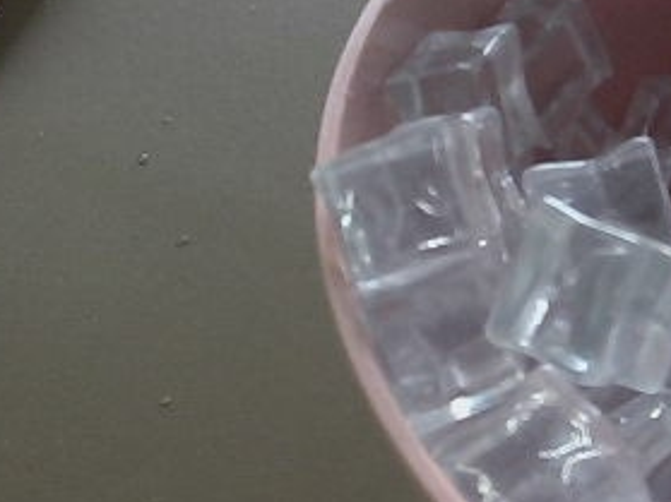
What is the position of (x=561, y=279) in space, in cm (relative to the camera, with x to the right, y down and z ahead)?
(3.7, 0.5, 18.3)

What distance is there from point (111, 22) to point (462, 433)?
21.7cm

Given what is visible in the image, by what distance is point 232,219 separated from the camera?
30.8 centimetres

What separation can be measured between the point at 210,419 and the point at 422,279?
114mm

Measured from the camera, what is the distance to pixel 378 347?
176mm

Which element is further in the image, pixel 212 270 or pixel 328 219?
pixel 212 270

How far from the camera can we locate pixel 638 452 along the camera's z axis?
0.553ft

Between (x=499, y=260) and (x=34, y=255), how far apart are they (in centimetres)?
16.5

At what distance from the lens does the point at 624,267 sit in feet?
0.599

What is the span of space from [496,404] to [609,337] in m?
0.022

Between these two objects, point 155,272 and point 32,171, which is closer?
point 155,272

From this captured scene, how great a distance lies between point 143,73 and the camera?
335 mm

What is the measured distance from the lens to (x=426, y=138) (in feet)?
0.629

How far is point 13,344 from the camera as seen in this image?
0.981 feet

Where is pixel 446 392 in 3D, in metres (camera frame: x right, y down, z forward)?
(0.018, 0.023, 0.176)

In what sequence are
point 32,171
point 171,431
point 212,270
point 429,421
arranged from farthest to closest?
point 32,171 > point 212,270 > point 171,431 > point 429,421

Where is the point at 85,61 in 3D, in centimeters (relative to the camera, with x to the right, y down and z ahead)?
(-7.5, -5.6, 34.0)

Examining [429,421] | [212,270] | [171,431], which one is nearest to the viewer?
[429,421]

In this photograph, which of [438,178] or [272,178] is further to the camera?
[272,178]

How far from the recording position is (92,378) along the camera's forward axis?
291 millimetres

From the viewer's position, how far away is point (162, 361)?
0.952 ft

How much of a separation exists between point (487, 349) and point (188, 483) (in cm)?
11.9
